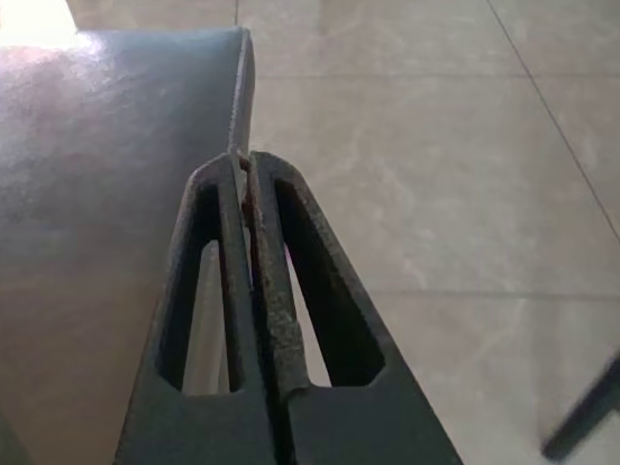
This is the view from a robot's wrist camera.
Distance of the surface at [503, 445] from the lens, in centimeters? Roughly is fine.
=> approximately 92 centimeters
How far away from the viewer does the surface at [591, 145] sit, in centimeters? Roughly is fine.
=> approximately 138 centimeters
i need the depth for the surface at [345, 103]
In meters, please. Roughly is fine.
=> approximately 1.45 meters
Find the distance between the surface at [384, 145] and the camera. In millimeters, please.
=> approximately 1353 millimeters
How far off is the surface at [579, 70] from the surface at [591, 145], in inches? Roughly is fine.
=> approximately 10 inches
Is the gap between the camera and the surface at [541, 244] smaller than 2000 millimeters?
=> yes
